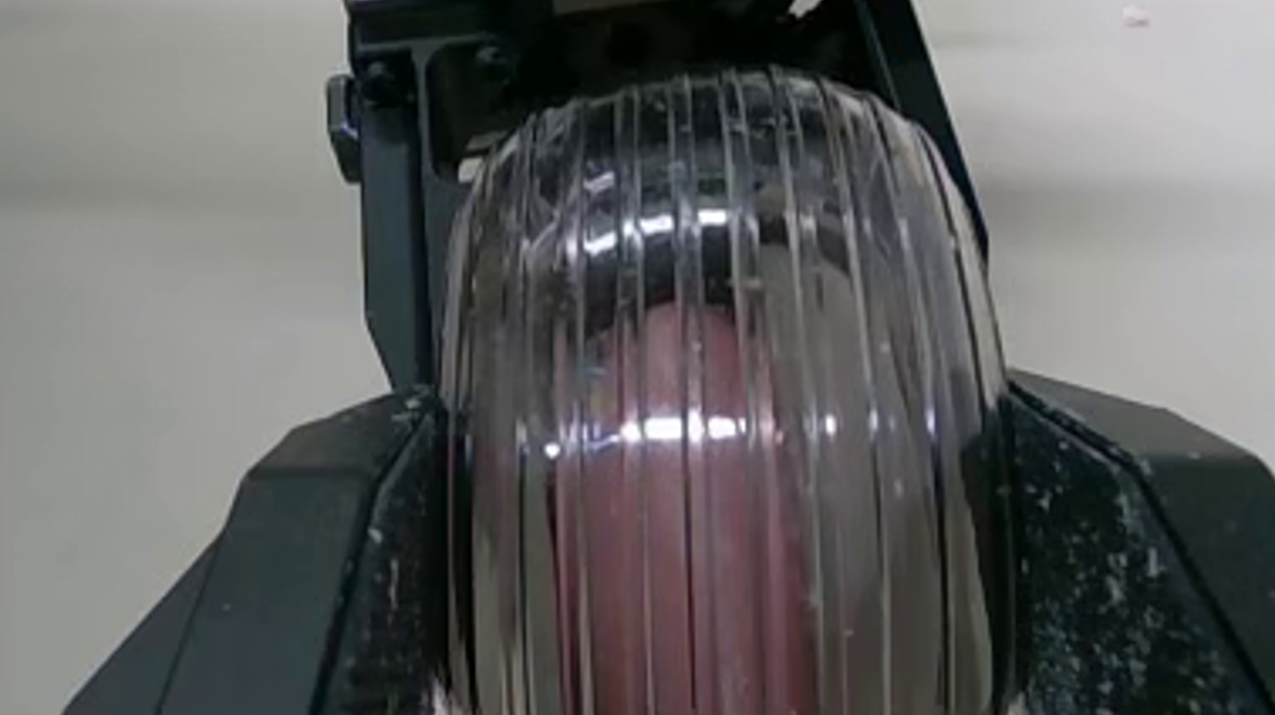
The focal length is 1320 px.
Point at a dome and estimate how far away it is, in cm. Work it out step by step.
Position in the image: (716, 531)
Opposite edges: (449, 528), (1000, 487)
Apparent size = sqrt((1000 - 449)**2 + (528 - 487)**2) = 553 px
True size ~ 4.1 cm
Depth = focal length * true size / apparent size = 1320 * 4.1 / 553 = 9.8 cm
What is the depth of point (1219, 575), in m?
0.067
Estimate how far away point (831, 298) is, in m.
0.097
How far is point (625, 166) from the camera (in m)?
0.109
